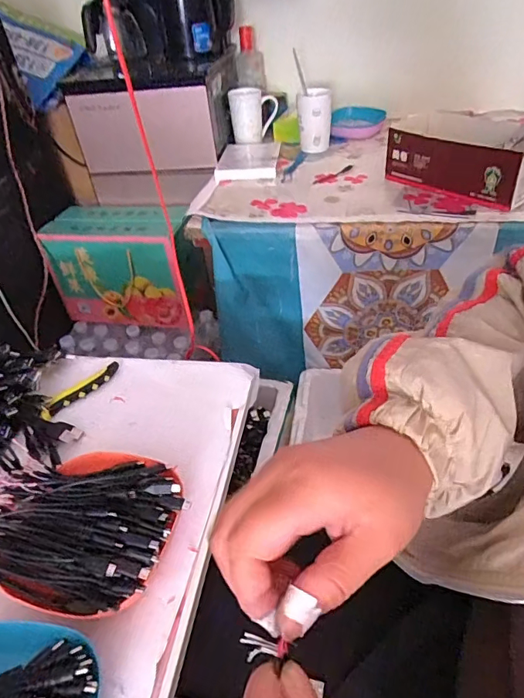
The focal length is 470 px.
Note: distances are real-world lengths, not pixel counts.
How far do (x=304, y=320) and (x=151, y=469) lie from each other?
1.826 ft

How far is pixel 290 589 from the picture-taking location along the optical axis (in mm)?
207

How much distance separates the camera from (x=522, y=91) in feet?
4.246

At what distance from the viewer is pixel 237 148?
1.078 meters

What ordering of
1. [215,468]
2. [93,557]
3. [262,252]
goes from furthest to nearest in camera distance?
[262,252] > [215,468] > [93,557]

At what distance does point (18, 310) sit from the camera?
3.333 feet

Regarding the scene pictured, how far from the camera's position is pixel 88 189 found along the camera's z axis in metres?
1.105

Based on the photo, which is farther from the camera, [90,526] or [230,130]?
[230,130]

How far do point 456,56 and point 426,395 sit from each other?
1256 mm

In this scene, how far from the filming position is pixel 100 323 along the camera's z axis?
44.69 inches

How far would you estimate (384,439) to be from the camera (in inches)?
10.00

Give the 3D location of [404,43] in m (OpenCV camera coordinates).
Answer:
(0.357, -0.766, 1.186)

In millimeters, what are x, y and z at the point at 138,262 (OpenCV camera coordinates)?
(-263, -184, 1010)

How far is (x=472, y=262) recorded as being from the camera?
780mm

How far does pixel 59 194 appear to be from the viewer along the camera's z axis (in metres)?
1.097

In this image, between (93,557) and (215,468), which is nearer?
(93,557)

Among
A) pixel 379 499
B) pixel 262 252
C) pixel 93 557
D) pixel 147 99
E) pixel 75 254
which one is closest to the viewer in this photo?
pixel 379 499

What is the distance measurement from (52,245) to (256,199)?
47.4 cm

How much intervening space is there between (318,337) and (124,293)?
0.458 meters

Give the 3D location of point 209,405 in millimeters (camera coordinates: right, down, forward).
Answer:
(-57, 62, 518)

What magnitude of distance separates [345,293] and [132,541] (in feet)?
1.978

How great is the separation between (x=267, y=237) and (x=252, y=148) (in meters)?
0.365

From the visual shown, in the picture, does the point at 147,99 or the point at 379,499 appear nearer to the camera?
the point at 379,499
